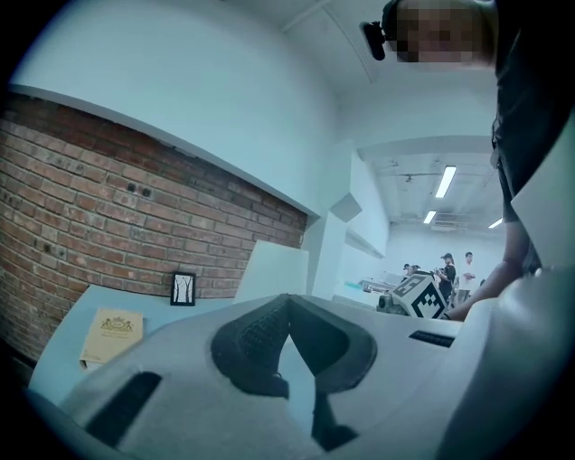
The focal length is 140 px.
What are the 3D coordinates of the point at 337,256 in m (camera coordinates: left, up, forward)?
(-0.476, -0.251, 1.241)

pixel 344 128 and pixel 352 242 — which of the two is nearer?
pixel 344 128

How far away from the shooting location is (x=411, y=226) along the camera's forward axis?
4265 mm

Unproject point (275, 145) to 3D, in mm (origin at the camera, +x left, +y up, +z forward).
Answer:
(72, 500, 720)

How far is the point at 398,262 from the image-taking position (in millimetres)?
4291

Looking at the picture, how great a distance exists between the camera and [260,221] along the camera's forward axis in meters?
0.86

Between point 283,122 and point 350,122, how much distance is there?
39.22 inches

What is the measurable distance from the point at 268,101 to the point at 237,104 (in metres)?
0.24

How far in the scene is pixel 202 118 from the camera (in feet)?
1.41

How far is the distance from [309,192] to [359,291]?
1.54m

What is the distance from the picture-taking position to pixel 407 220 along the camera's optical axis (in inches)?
172.89

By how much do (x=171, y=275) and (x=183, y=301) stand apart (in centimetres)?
13.5

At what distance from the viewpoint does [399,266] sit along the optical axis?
4218mm

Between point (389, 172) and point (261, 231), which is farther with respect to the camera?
point (389, 172)

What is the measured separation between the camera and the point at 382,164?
95.21 inches

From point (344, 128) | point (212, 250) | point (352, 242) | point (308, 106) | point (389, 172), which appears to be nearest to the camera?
point (212, 250)

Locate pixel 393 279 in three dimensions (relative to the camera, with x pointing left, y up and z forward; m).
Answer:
(-2.235, -1.063, 2.363)

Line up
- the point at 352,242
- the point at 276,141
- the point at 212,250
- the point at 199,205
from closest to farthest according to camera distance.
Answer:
the point at 199,205 → the point at 212,250 → the point at 276,141 → the point at 352,242

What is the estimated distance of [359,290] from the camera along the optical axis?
5.466 feet

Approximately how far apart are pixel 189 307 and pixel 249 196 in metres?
0.66

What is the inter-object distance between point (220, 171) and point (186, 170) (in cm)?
17.0

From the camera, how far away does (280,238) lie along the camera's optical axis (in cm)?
98.8

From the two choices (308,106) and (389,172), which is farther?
(389,172)
